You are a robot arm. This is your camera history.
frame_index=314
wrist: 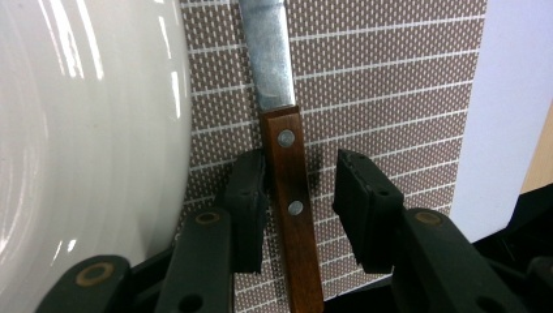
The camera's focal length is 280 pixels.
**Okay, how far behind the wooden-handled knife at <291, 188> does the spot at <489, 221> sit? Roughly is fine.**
by 8 cm

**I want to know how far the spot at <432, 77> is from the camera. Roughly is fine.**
Maybe 12 cm.

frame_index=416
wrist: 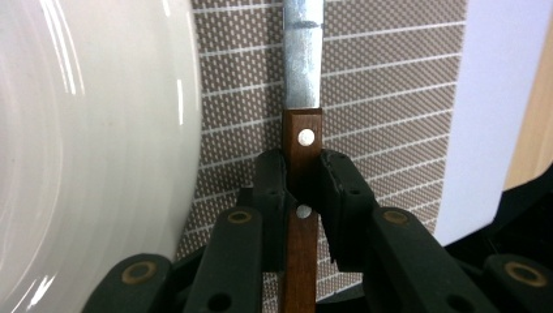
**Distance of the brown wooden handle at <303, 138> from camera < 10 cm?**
yes

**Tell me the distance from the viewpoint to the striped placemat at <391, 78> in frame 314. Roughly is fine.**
11 cm, roughly.

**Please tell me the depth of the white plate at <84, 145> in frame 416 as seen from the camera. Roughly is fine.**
The depth is 6 cm.

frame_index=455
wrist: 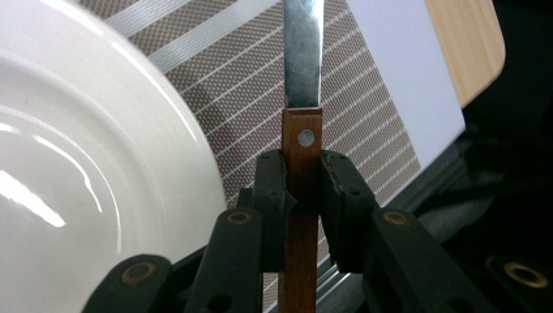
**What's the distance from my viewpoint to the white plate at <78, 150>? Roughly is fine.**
It's roughly 12 cm from the lens.

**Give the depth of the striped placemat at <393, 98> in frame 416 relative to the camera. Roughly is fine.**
Close to 12 cm.

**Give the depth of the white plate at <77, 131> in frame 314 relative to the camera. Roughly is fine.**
6 cm or so.

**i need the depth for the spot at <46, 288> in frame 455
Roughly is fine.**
Depth: 13 cm.

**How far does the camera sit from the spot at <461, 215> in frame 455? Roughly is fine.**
108 cm, roughly.

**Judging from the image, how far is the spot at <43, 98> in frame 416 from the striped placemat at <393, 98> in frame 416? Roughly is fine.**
It's about 12 cm.

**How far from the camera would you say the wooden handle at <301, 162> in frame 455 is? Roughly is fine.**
About 9 cm from the camera.

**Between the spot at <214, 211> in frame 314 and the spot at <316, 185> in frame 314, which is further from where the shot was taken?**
That's the spot at <316, 185> in frame 314.

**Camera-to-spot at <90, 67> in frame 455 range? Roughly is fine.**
Its depth is about 11 cm.

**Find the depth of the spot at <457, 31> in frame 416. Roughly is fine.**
Looks like 12 cm.

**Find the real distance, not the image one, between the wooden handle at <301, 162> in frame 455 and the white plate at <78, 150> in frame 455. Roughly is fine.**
roughly 10 cm

